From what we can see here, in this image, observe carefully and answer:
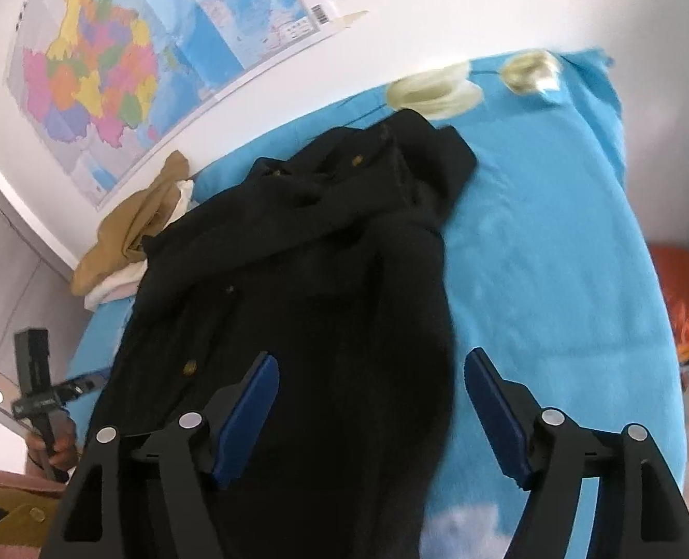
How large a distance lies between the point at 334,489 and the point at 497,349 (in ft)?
0.36

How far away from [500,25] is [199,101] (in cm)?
47.4

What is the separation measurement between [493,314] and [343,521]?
0.443 feet

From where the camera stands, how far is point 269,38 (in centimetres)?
34.4

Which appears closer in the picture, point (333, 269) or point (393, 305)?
point (393, 305)

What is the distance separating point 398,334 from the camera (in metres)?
0.17

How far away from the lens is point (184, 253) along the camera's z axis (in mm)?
298

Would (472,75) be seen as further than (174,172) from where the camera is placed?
No

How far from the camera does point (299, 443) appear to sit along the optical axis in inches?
6.41

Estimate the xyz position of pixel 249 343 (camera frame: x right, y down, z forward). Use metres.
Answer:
(-0.071, 0.048, 0.230)

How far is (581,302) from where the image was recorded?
137 mm

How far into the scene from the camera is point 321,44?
34.1 cm

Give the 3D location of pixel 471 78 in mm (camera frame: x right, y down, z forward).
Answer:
(148, -242, 307)

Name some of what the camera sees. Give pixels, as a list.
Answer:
- map (100, 69)

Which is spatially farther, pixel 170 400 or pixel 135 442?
pixel 170 400

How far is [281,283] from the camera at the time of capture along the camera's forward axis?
9.64 inches

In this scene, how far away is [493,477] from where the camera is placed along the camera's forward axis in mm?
113

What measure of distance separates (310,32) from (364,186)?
0.957 feet
